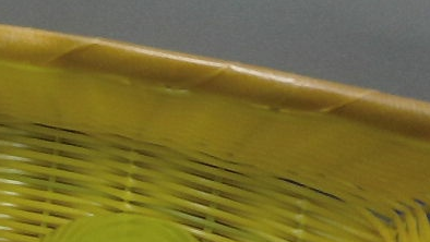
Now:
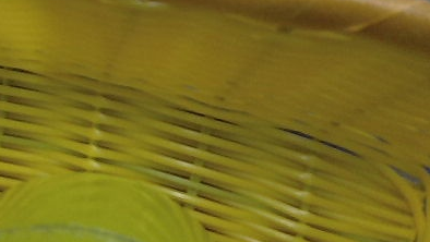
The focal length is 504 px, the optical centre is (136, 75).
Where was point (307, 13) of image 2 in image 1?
[290, 99]
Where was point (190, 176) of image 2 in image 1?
[206, 216]
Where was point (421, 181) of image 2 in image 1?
[393, 221]
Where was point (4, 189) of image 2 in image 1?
[56, 226]
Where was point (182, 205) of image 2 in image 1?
[200, 240]
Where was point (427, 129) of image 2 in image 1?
[392, 180]
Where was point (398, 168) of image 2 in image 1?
[374, 210]
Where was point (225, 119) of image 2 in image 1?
[233, 170]
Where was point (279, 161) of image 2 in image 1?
[278, 205]
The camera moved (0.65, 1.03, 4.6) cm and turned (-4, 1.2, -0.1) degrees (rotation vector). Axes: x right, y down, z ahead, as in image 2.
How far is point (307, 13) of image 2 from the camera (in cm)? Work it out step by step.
Match in image 1: (290, 99)
Lens distortion: small
Without the rotation = (290, 99) rotated by (4, -1.2, 0.1) degrees = (278, 64)
Disparity in y = 64 − 13 = 51 px
Pixels from centre = 64 − 75 = -11 px
Depth = (focal length × move down − pixels from centre × move ahead) ÷ disparity = (504 × 1.03 − (-11) × 4.6) ÷ 51 = (519.12 − (-50.6)) ÷ 51 = 569.72 ÷ 51 = 11.2 cm
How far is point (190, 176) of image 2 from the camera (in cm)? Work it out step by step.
Match in image 1: (206, 216)
Lens distortion: small
Without the rotation = (206, 216) rotated by (4, -1.2, 0.1) degrees = (194, 179)
Disparity in x = 194 − 190 = 4 px, too small to triangulate
Depth ≈ 17.6 cm
